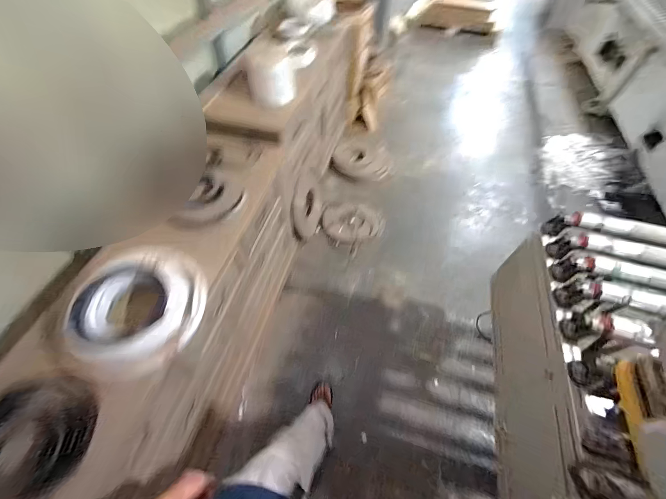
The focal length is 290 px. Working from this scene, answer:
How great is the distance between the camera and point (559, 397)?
2.273 feet

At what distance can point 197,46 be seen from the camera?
139.7cm

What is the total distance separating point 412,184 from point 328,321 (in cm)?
128.1

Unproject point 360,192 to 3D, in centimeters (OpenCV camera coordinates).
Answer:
(22.5, -46.4, 239.4)

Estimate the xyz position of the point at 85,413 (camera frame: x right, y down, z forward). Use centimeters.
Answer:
(-56.5, 37.5, 66.8)

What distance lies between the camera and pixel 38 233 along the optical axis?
0.851 metres

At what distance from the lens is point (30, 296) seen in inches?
35.84

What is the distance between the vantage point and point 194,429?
106.9cm

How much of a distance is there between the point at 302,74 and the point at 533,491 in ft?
5.538

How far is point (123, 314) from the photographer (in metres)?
0.829

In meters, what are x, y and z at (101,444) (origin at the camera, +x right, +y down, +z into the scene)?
(-0.530, 0.447, 0.670)

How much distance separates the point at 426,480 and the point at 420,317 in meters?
0.719

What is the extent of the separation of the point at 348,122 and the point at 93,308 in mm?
2311

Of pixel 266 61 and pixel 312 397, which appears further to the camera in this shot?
pixel 312 397

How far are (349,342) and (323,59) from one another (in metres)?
1.669

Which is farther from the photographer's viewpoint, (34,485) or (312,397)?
(312,397)

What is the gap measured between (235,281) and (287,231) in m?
0.587

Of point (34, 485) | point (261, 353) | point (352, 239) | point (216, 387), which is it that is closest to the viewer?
point (34, 485)

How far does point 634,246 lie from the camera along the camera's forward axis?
2.657 feet

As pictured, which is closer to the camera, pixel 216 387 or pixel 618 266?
pixel 618 266

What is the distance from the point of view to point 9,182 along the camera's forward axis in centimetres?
65.7

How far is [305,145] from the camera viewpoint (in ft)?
5.494

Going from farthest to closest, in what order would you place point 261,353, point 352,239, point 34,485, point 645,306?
point 352,239, point 261,353, point 645,306, point 34,485
